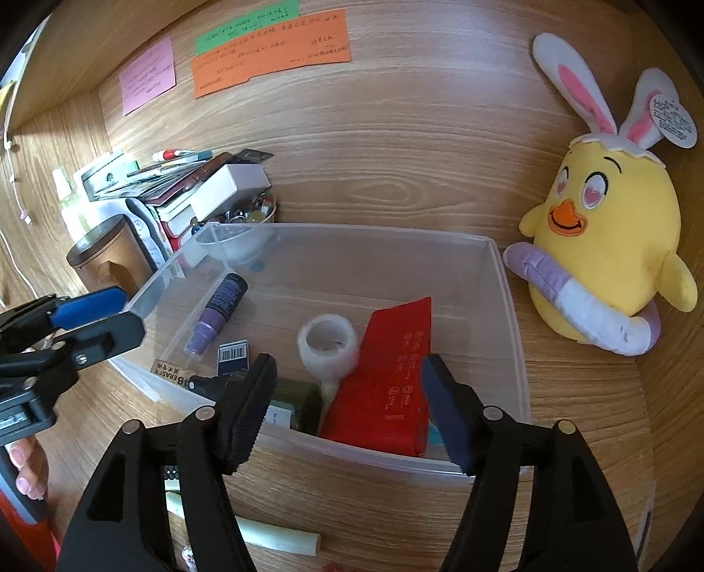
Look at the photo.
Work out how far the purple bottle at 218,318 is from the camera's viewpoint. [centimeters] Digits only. 21.9
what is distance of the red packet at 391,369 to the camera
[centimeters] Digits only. 16.0
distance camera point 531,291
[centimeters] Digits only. 19.5
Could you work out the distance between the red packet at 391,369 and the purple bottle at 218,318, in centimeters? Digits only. 15.4
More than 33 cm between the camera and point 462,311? nope
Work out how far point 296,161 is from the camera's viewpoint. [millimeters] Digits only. 287
